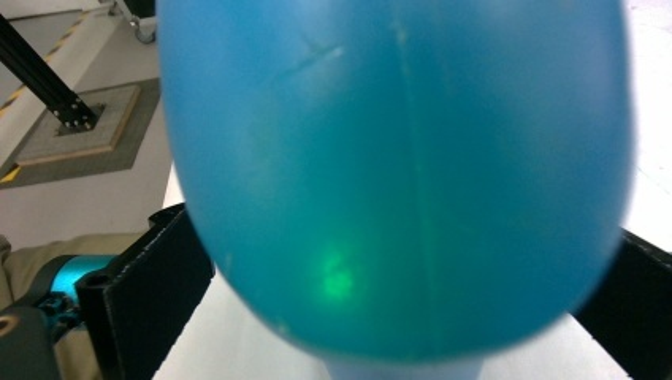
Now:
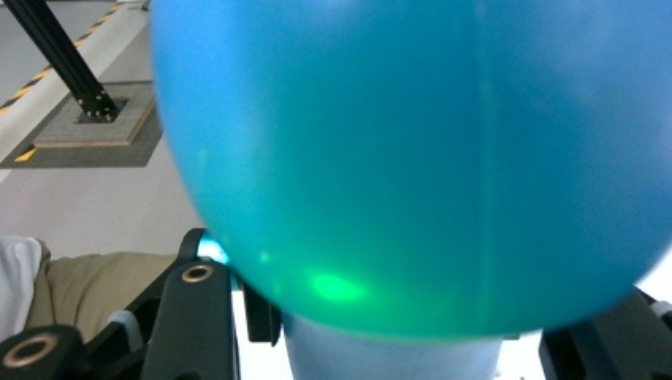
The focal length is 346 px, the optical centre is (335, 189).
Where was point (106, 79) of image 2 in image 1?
[82, 89]
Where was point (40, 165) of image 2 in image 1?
[26, 183]
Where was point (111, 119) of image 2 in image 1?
[91, 127]
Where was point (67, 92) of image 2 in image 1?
[43, 108]
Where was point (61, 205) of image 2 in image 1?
[52, 218]
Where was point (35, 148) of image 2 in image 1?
[19, 166]
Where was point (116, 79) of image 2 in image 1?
[91, 88]
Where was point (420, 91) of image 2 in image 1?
out of view
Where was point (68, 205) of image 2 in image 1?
[59, 217]
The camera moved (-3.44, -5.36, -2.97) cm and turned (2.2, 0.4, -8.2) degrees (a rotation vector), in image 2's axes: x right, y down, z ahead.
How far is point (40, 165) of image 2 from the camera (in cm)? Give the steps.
Same point in image 1: (26, 183)
Lens distortion: small
Without the rotation = (26, 183) rotated by (-2.2, -0.4, 8.2) degrees = (25, 152)
Shift in x = 25 - 40 = -15 px
Pixels from centre = 25 - 335 = -310 px
Depth = (focal length * move right - pixels from centre * move ahead) / shift = (346 * (-3.44) - (-310) * (-2.97)) / (-15) = (-1190.24 - 920.7) / (-15) = -2110.94 / (-15) = 140.7 cm
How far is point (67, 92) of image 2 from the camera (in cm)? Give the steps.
Same point in image 1: (43, 108)
Lens distortion: small
Without the rotation = (43, 108) rotated by (-2.2, -0.4, 8.2) degrees = (56, 81)
Shift in x = 56 - 67 = -11 px
Pixels from centre = 56 - 335 = -279 px
Depth = (focal length * move right - pixels from centre * move ahead) / shift = (346 * (-3.44) - (-279) * (-2.97)) / (-11) = (-1190.24 - 828.63) / (-11) = -2018.87 / (-11) = 183.5 cm
